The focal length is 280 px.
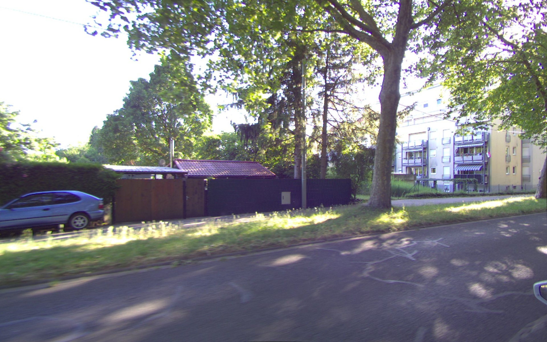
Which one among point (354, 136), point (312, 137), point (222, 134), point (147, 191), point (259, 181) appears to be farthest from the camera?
point (222, 134)

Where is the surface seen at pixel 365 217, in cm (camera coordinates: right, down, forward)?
(272, 129, 843)

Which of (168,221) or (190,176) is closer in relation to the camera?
(168,221)

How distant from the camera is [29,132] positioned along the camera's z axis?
46.2 feet

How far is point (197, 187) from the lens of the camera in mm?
13693

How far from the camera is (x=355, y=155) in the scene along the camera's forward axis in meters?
18.0

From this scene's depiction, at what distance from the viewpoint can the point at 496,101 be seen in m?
19.3

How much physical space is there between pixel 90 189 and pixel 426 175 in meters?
39.9

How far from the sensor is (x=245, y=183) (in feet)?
48.7

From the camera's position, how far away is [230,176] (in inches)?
667

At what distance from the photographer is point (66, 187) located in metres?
11.0

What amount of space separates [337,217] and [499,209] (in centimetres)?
761

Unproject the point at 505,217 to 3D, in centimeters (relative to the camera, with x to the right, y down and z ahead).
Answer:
(809, 150, 986)

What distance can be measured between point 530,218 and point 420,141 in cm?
3907

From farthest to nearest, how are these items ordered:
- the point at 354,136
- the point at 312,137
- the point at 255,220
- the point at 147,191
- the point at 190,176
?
the point at 312,137 > the point at 354,136 > the point at 190,176 > the point at 147,191 > the point at 255,220

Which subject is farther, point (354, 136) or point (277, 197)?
point (354, 136)

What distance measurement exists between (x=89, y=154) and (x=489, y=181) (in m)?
91.0

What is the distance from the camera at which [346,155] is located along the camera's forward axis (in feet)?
60.6

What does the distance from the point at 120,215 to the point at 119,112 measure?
2156cm

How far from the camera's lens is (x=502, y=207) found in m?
11.8

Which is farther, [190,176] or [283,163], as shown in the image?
[283,163]

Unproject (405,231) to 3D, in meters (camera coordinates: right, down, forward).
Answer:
(3.34, 1.43, 7.21)

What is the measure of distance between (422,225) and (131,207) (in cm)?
1133
